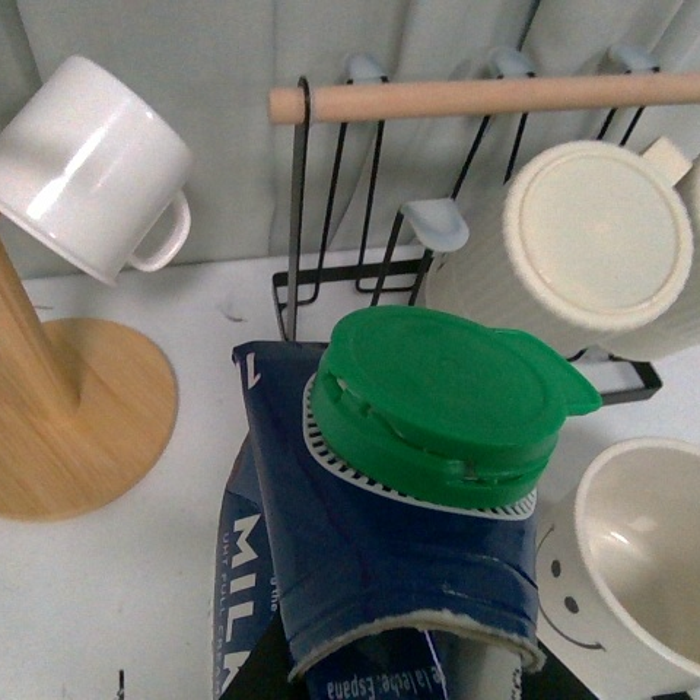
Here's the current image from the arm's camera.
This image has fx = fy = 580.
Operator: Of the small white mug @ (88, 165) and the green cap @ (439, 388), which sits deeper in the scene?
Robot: The small white mug is further away.
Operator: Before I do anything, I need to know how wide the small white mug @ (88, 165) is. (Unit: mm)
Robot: About 89 millimetres across.
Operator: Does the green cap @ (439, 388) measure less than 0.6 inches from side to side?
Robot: no
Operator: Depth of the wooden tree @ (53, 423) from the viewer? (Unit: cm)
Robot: Roughly 30.8 centimetres from the viewpoint.
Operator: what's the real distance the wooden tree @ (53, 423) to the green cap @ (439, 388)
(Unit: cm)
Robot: Close to 28.3 centimetres.
